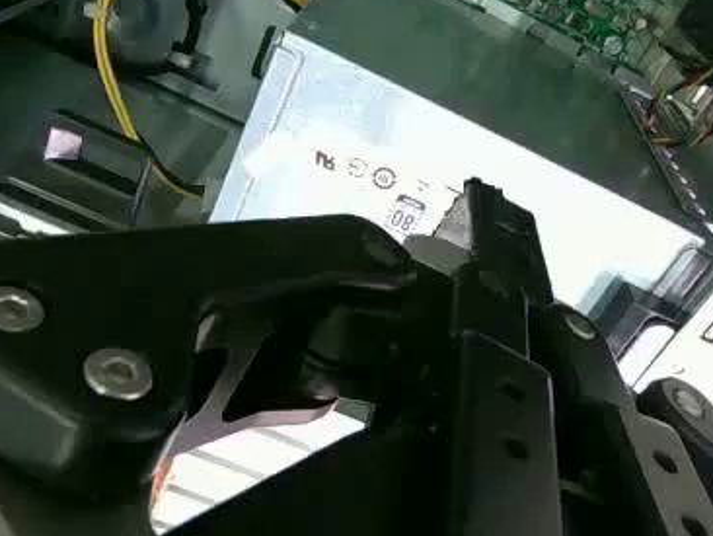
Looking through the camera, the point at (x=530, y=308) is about 126 millimeters away.
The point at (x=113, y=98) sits 292 millimeters from the camera.
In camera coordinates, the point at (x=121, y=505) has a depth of 79 millimeters.
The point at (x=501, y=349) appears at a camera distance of 101 millimeters.
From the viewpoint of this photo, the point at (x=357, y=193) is 224 millimeters away.
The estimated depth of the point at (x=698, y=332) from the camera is 219 millimeters.
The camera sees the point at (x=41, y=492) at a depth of 77 millimeters.
